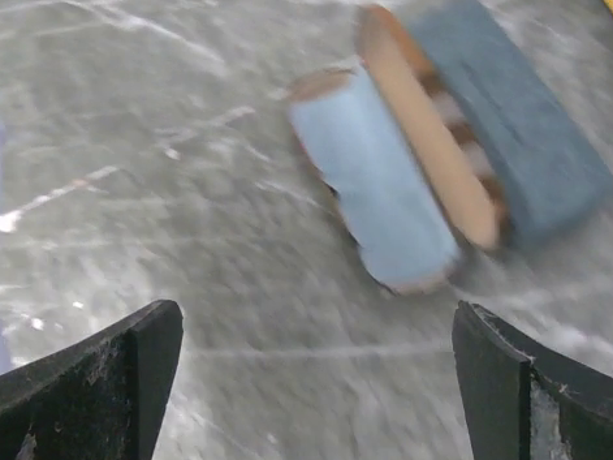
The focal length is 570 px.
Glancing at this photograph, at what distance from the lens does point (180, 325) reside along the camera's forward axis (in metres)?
0.157

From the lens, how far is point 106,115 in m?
0.421

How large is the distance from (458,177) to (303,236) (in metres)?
0.110

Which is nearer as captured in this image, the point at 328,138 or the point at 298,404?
the point at 298,404

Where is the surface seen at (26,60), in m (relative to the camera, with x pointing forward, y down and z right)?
(0.449, -0.130, -0.215)

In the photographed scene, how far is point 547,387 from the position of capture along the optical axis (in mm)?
83

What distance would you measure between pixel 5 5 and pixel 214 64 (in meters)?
0.192

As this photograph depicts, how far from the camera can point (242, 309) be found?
355mm

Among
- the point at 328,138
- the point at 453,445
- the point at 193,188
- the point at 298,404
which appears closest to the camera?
the point at 453,445

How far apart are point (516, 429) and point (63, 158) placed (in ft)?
1.284

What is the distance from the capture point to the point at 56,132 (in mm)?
422

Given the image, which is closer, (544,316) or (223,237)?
(544,316)

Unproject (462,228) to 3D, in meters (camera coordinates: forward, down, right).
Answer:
(0.320, -0.001, 0.090)

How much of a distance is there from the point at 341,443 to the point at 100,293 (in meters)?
0.182

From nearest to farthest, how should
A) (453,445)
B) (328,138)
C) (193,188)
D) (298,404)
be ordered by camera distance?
(453,445) → (298,404) → (328,138) → (193,188)

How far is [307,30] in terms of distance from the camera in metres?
0.417

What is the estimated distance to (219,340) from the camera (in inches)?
13.81

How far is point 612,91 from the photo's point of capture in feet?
1.191

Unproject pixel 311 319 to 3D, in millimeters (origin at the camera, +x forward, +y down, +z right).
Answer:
(346, 55, 4)

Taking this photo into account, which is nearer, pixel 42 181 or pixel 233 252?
pixel 233 252

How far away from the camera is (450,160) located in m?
0.303

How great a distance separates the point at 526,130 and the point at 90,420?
11.71 inches

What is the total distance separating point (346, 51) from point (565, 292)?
22.2 cm
